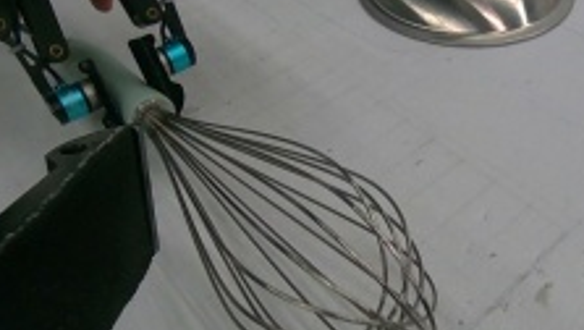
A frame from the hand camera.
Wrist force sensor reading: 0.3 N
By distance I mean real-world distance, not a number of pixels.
Distance from the point at (x=35, y=137) to the point at (x=370, y=48)? No need to be exact.
Answer:
191mm
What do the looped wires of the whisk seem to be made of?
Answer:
Shiny metal
Which has more distance from the camera: the point at (x=182, y=192) or the point at (x=422, y=271)?
Answer:
The point at (x=182, y=192)
Straight-line distance, the point at (x=111, y=43) to the point at (x=166, y=197)? No need to be exact.
Answer:
145mm
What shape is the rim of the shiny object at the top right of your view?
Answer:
The part of its rim in view is curved, as if it were round.
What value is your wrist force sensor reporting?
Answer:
My wrist force sensor is reporting 0.3 N.
From the point at (x=420, y=119), how far is the whisk at (x=297, y=244)? No need to be exact.
Answer:
96mm
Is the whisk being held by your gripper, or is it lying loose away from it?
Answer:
The whisk is being held by the gripper at its handle.
